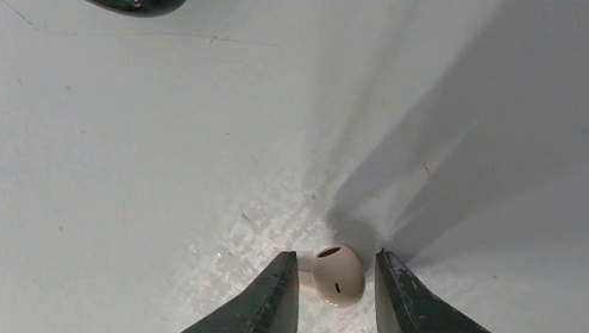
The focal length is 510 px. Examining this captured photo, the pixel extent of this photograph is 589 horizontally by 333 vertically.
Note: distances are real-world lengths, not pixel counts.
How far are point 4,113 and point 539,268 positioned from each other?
0.196 metres

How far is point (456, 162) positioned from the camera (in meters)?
0.122

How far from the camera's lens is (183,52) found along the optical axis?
14.8 cm

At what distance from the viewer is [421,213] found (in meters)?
0.133

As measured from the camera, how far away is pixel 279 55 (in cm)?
13.3

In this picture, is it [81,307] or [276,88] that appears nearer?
[276,88]

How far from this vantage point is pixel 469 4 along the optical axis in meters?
0.105

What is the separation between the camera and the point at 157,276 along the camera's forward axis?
20.7cm

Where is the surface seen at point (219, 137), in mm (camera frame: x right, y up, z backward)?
(-22, 8, -156)

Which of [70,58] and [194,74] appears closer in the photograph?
[194,74]

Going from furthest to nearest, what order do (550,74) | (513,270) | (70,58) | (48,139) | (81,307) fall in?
(81,307) > (48,139) > (70,58) > (513,270) > (550,74)

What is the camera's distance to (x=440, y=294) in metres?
0.142

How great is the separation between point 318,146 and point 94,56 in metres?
0.078

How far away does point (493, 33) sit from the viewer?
105 millimetres

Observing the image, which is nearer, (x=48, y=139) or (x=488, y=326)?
(x=488, y=326)

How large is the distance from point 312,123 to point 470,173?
43mm

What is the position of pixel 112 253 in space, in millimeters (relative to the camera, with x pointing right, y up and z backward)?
(-74, -36, -215)

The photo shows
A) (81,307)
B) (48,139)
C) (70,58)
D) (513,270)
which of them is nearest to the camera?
(513,270)

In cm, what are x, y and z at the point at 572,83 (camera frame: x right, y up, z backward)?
(5.7, 1.7, -10.1)

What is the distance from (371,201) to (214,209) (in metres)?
0.058

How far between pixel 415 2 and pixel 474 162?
0.039 metres

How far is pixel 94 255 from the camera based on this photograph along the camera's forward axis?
223 millimetres

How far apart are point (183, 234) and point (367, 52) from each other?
0.329 ft
